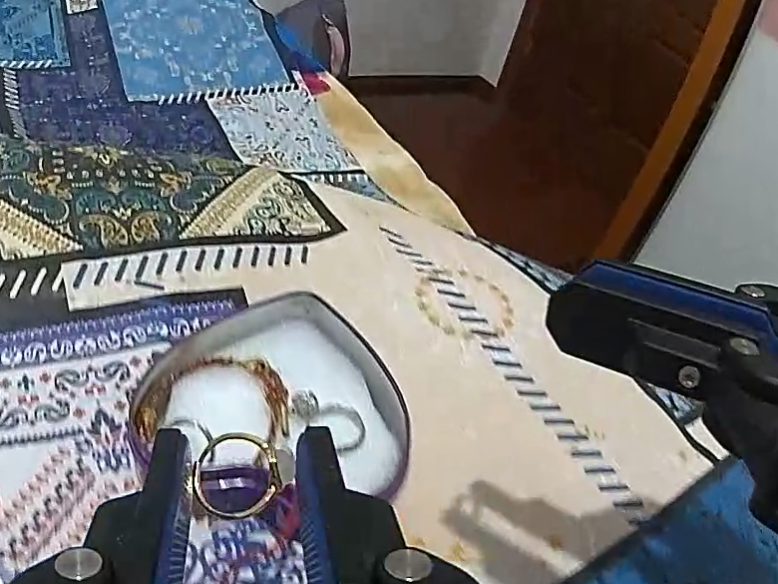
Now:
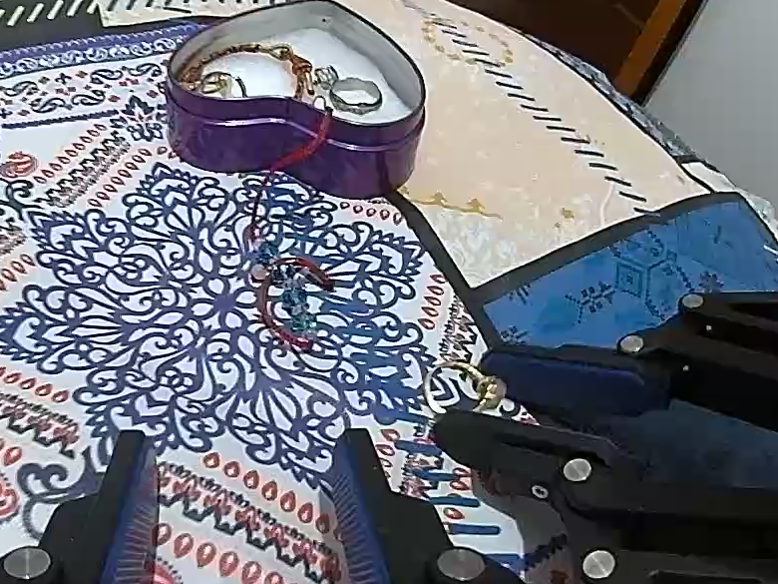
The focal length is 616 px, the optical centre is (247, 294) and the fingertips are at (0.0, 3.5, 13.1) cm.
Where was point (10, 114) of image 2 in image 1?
out of view
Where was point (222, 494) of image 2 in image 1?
out of view
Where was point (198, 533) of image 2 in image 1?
out of view
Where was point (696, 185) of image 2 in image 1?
[698, 457]
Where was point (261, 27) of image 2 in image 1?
[236, 328]
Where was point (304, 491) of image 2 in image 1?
out of view
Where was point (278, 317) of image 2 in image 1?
out of view
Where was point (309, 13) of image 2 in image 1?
[290, 305]
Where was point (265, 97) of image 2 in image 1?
[235, 459]
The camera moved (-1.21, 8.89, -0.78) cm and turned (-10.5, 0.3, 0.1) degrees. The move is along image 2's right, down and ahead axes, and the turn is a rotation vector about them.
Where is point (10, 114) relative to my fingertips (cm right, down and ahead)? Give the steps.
Match in image 1: out of view, so can't triangulate
Estimated depth ≈ 23.9 cm
Right of the camera ≈ -10.0 cm
Down from the camera ≈ -7.6 cm
From the fingertips = (right, down, depth) - fingertips = (-10.0, -7.6, 23.9) - (0.0, 3.5, 13.1) = (-10.0, -11.1, 10.8) cm
Would the fingertips close on that exact spot? no
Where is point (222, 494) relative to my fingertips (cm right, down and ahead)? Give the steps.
Match in image 1: out of view, so can't triangulate
Estimated depth ≈ 13.4 cm
Right of the camera ≈ -0.6 cm
Down from the camera ≈ 4.5 cm
From the fingertips = (right, down, depth) - fingertips = (-0.6, 4.5, 13.4) - (0.0, 3.5, 13.1) = (-0.6, 1.0, 0.3) cm
Would the fingertips close on that exact spot? maybe
